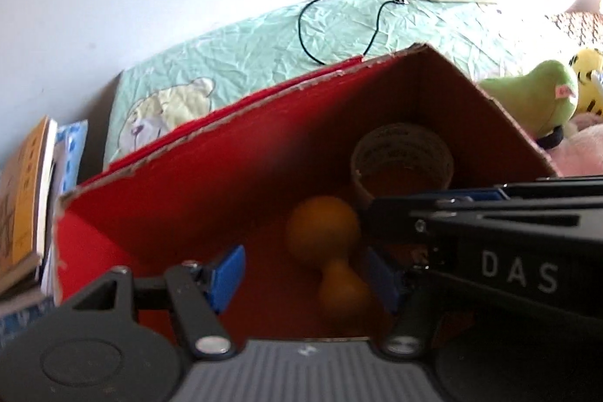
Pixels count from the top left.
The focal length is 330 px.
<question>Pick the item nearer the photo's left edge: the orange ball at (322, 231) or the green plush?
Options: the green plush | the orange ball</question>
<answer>the orange ball</answer>
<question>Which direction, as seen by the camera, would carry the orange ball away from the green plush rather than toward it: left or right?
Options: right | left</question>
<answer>left</answer>
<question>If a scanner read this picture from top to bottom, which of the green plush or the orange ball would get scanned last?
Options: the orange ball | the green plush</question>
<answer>the orange ball</answer>
